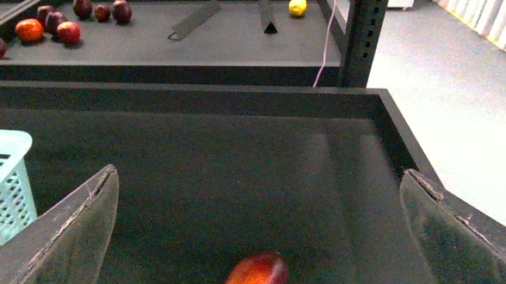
Query: fingertips to the mango-shaped fruit located at x=252, y=282, forward component along the gripper's axis only? I need it in metres.
Result: About 0.186 m, forward only.
Query: Up-down offset from the TCP line to the mango-shaped fruit located at x=252, y=282, per the wrist camera? I need it in metres.
Result: Just 0.347 m down.
